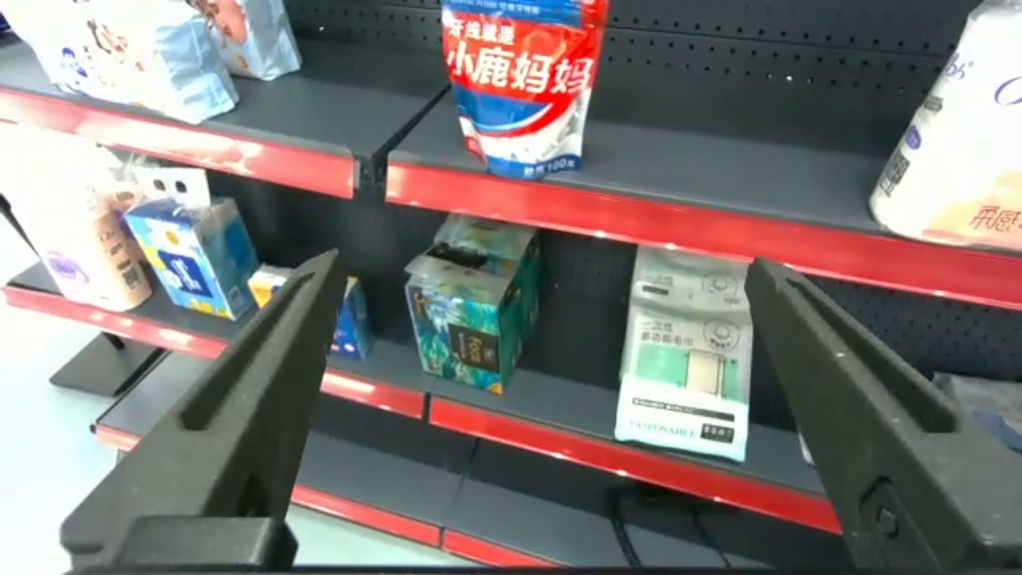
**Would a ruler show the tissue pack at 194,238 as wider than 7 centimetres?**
Yes.

